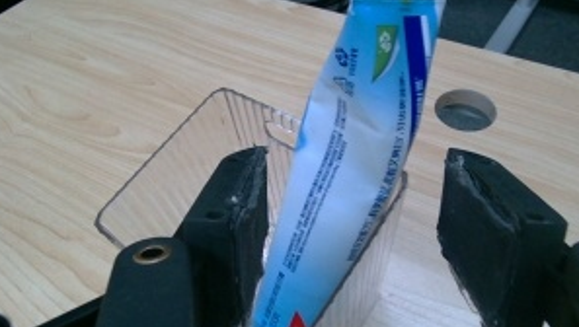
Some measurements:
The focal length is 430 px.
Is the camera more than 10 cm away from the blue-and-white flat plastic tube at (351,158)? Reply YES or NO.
YES
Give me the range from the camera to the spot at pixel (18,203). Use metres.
The camera is 0.345 m from the spot at pixel (18,203).
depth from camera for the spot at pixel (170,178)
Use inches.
It's 8.5 in away.
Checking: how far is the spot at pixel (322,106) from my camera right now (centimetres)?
The depth is 14.9 cm.
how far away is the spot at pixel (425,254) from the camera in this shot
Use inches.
10.6 in, roughly.
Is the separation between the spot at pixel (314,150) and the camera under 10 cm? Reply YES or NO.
NO
